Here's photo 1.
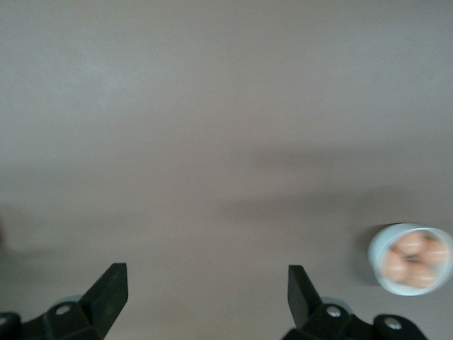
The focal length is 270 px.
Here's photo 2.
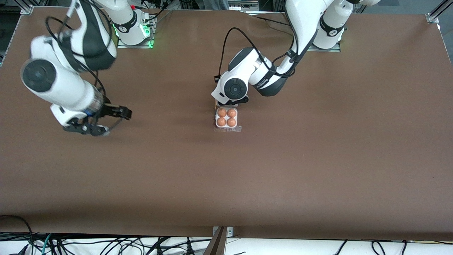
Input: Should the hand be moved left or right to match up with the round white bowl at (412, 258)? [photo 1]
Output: right
